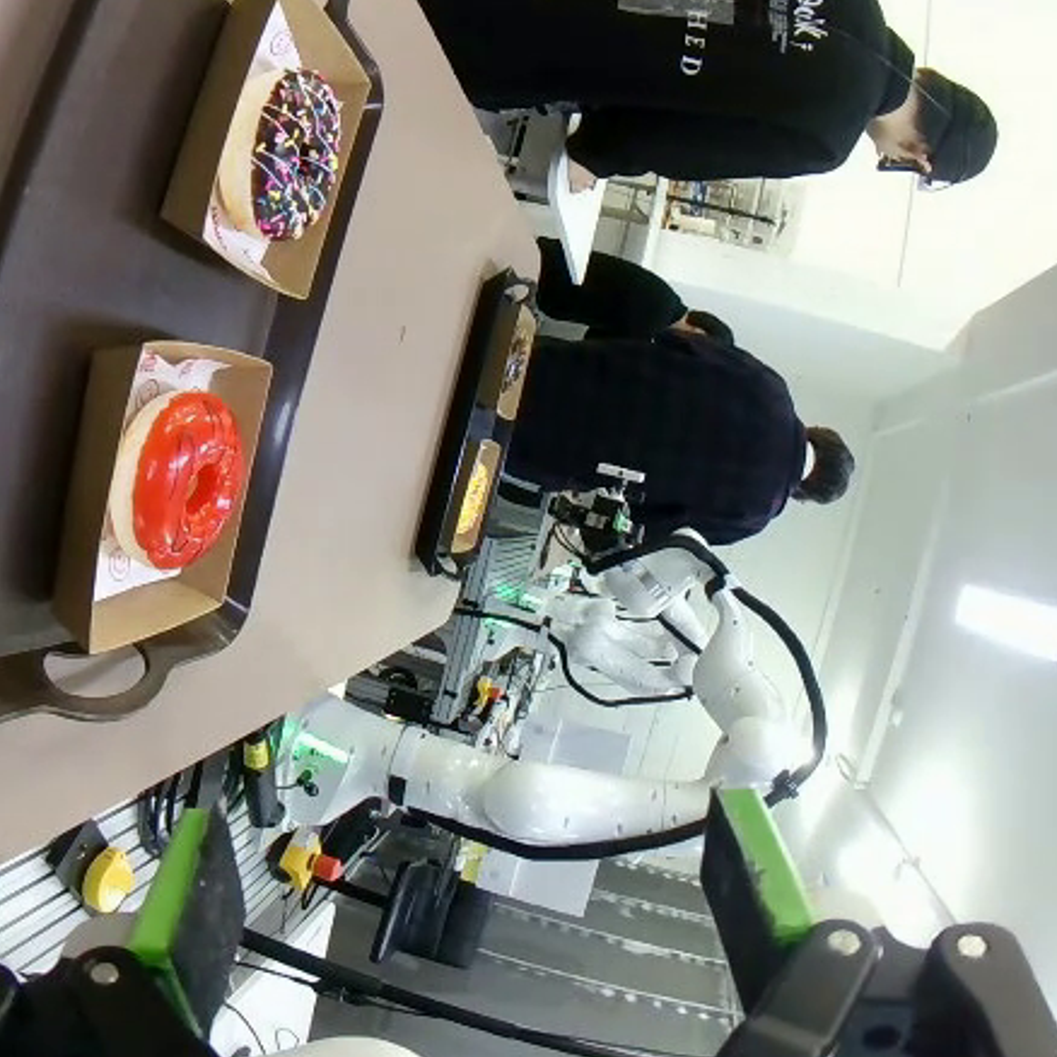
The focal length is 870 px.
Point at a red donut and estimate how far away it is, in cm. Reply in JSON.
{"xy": [179, 471], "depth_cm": 40.4}
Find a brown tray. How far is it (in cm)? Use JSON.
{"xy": [88, 271], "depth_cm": 34.3}
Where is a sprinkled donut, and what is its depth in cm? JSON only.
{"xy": [281, 162], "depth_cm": 40.4}
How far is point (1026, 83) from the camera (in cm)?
286.5
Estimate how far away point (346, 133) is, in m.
0.47
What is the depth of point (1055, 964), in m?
1.94
